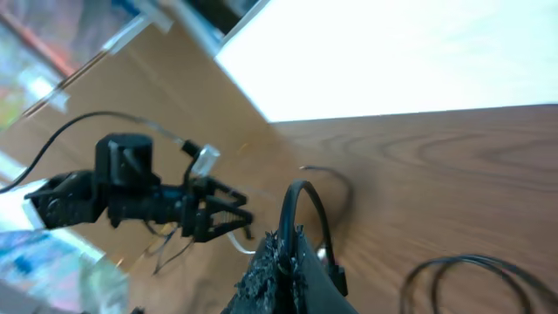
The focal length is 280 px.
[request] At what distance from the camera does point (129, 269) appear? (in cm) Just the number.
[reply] 104.8
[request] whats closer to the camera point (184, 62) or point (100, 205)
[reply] point (100, 205)
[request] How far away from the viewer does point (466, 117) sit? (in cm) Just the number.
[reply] 48.8
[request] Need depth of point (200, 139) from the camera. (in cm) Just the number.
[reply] 113.5
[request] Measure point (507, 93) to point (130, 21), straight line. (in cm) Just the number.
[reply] 113.6
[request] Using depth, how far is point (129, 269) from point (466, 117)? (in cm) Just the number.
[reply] 115.4
